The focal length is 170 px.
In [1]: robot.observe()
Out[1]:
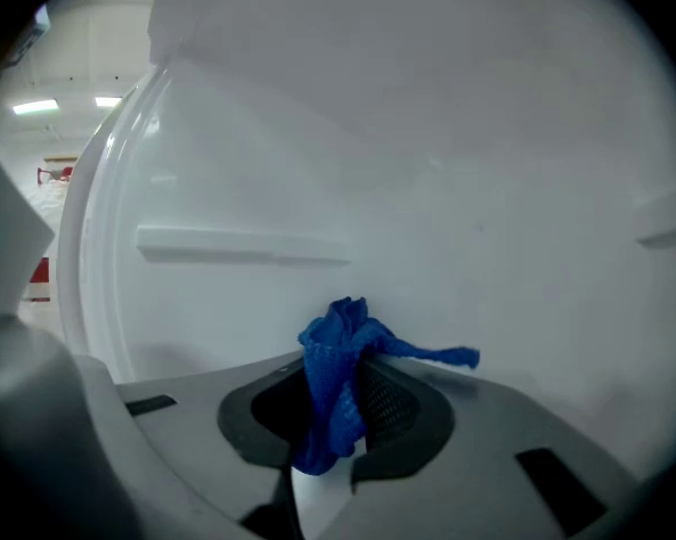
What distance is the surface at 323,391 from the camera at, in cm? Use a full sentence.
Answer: The surface at 323,391 sits 8.0 centimeters from the camera.
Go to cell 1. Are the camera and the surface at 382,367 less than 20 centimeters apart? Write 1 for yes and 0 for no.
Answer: 1
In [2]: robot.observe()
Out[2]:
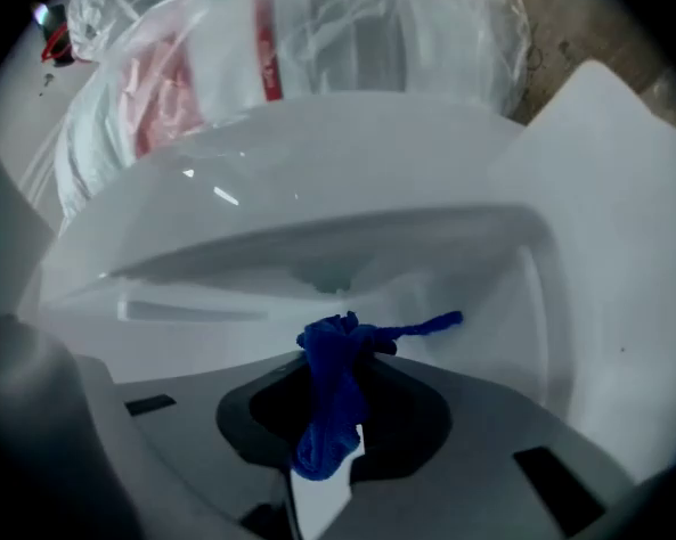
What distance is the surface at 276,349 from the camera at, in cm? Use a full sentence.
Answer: Seen from the camera, the surface at 276,349 lies at a depth of 17.6 centimeters.
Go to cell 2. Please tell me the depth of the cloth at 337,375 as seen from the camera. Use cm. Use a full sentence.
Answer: The range from the camera to the cloth at 337,375 is 8.5 centimeters.
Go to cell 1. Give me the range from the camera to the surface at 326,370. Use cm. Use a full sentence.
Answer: The range from the camera to the surface at 326,370 is 8.1 centimeters.
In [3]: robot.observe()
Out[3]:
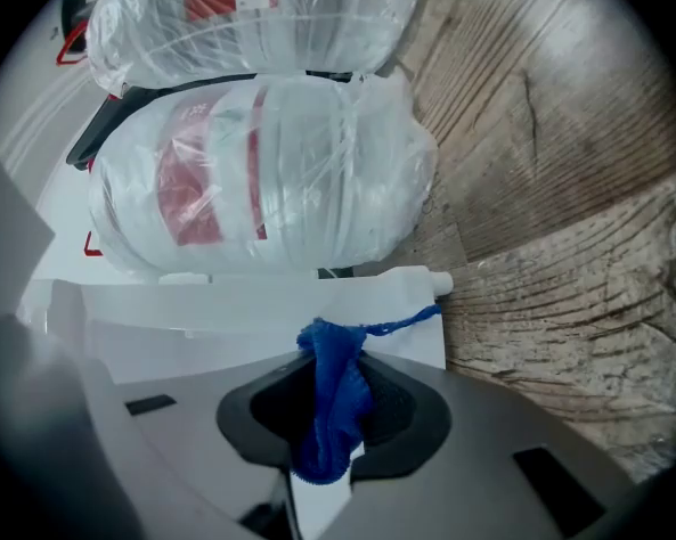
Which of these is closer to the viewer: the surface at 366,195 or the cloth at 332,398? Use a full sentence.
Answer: In the comparison between the surface at 366,195 and the cloth at 332,398, the closer to the camera is the cloth at 332,398.
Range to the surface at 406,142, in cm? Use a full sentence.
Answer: From the lens, the surface at 406,142 is about 12.0 centimeters away.
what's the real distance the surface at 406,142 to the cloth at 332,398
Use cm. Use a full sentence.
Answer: distance from the surface at 406,142 to the cloth at 332,398 is roughly 19.5 centimeters
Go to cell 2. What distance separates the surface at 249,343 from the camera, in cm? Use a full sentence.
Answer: The estimated depth of the surface at 249,343 from the camera is 17.6 centimeters.
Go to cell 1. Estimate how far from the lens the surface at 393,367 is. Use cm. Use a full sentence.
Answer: Measured from the camera, the surface at 393,367 is 7.3 centimeters away.
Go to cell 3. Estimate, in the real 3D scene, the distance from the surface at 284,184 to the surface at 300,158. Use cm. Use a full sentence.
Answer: The actual distance between the surface at 284,184 and the surface at 300,158 is close to 2.6 centimeters.
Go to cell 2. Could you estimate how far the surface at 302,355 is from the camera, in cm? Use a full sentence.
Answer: By my estimate, the surface at 302,355 is 9.0 centimeters from the camera.
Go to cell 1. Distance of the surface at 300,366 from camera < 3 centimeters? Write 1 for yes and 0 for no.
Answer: 0
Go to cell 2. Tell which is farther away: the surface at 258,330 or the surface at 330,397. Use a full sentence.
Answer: Out of the surface at 258,330 and the surface at 330,397, the one further from the camera is the surface at 258,330.
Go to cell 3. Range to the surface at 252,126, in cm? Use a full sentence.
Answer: The camera's distance to the surface at 252,126 comes out to 10.5 centimeters.
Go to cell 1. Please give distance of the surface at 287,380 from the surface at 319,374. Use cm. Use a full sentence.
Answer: Measured point to point, the surface at 287,380 and the surface at 319,374 are 1.8 centimeters apart.
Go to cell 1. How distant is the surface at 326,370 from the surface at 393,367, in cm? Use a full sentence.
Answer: The distance separating the surface at 393,367 and the surface at 326,370 is roughly 3.3 centimeters.
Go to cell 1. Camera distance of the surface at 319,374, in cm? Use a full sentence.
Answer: The surface at 319,374 appears at a camera distance of 8.0 centimeters.
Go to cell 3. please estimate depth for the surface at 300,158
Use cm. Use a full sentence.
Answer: The camera is separated from the surface at 300,158 by 12.1 centimeters.
